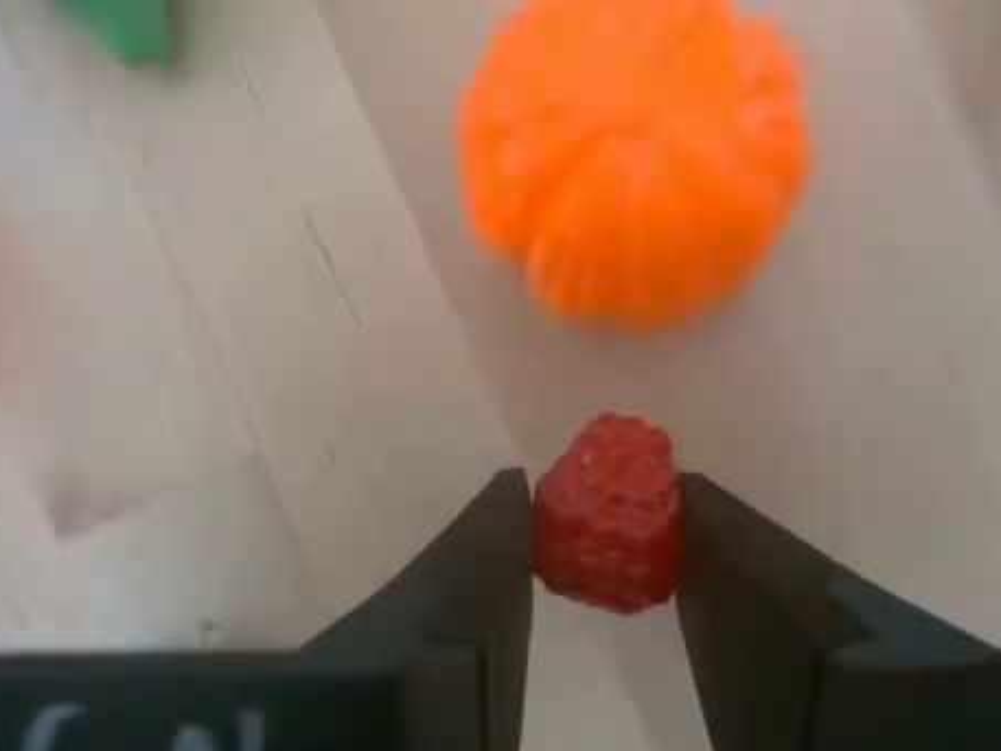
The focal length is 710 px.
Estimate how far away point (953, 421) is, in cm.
12.0
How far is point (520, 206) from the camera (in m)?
0.097
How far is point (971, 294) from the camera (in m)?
0.118
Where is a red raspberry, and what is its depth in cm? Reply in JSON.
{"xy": [605, 539], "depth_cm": 9.4}
